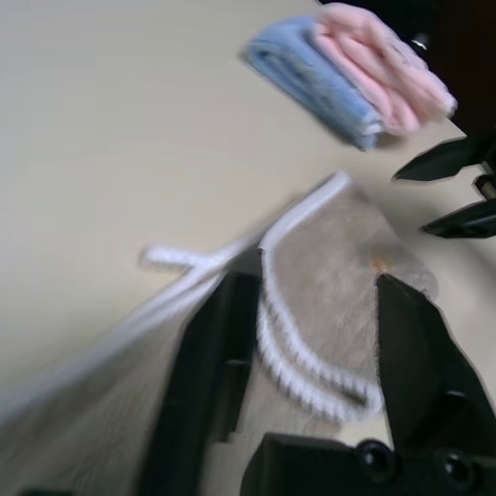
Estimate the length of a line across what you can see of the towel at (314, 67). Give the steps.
Actual size: about 14.3 cm
Endpoints: (265, 29), (380, 118)
Size in the image = sqrt((380 - 265)^2 + (118 - 29)^2) = 145 px
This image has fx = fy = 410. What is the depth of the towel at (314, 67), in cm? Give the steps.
Depth = focal length * actual size / size in the image = 410 * 14.3 / 145 = 40.4 cm
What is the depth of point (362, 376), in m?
0.252
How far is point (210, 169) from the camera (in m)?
0.307
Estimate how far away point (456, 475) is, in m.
0.061
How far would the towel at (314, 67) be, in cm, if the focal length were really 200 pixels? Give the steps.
Depth = focal length * actual size / size in the image = 200 * 14.3 / 145 = 19.7 cm
